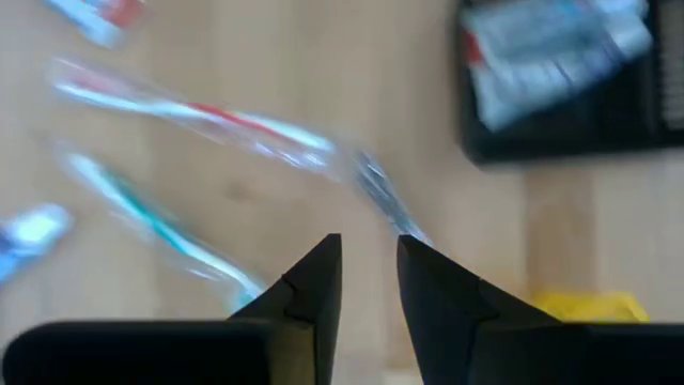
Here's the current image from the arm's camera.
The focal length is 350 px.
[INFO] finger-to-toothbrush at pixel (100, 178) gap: 19 centimetres
